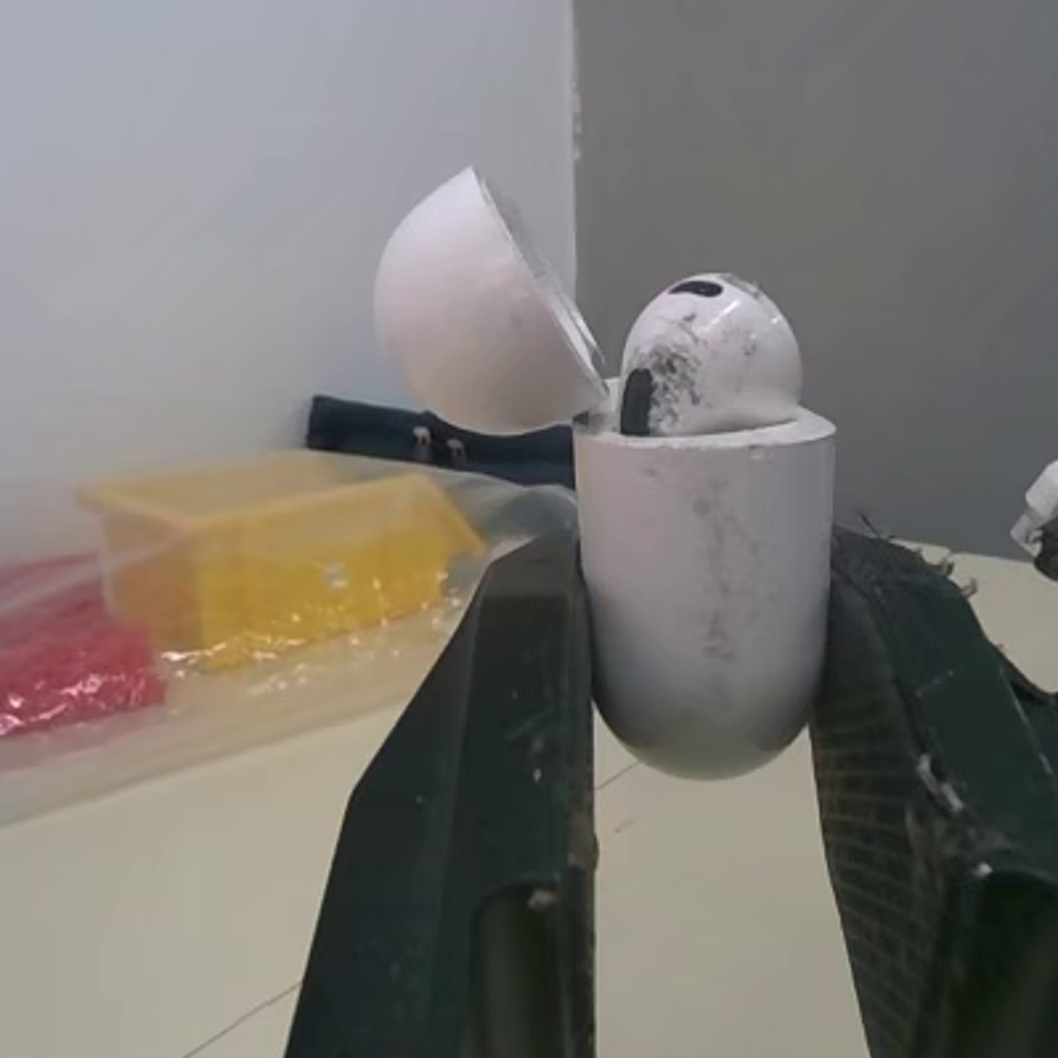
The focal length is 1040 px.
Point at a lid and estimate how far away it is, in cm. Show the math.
Pixel: (497, 353)
Opposite edges: (407, 218), (545, 425)
Size in the image = sqrt((545 - 407)^2 + (425 - 218)^2) = 249 px
True size ≈ 2.0 cm
Depth = focal length * true size / size in the image = 1040 * 2.0 / 249 = 8.4 cm
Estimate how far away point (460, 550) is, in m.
0.558
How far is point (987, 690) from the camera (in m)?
0.068
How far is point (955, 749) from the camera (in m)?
0.064
